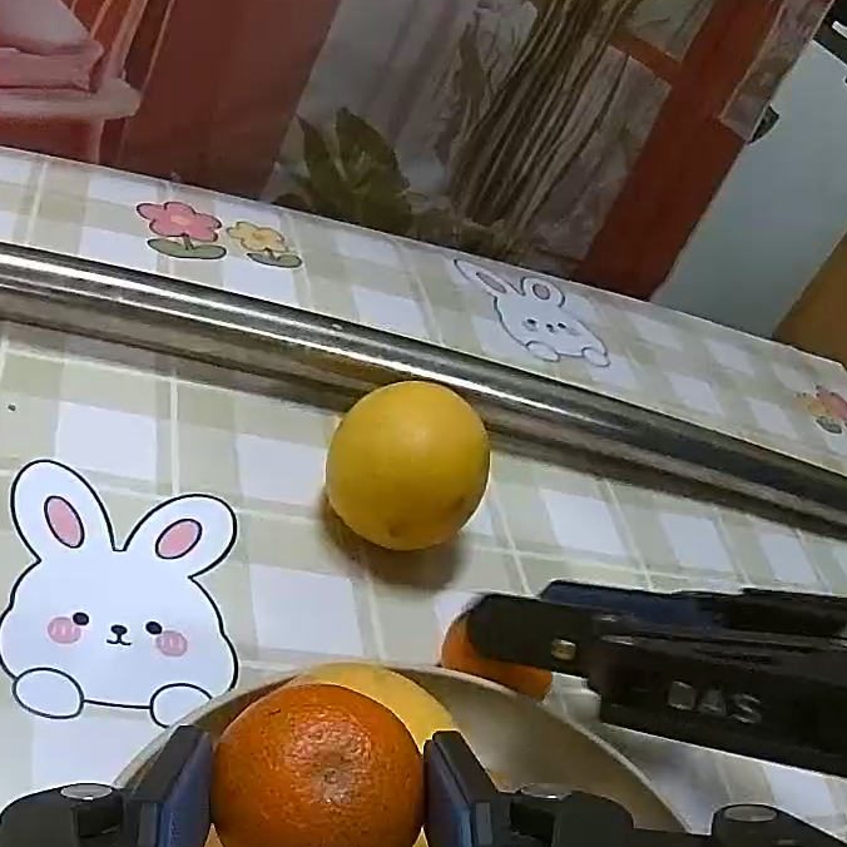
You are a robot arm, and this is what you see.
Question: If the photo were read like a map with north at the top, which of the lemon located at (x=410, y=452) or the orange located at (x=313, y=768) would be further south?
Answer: the orange

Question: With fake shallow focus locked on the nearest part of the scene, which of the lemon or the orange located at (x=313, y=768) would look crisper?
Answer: the orange

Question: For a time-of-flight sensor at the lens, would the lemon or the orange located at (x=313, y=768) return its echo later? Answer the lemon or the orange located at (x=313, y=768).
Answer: the lemon

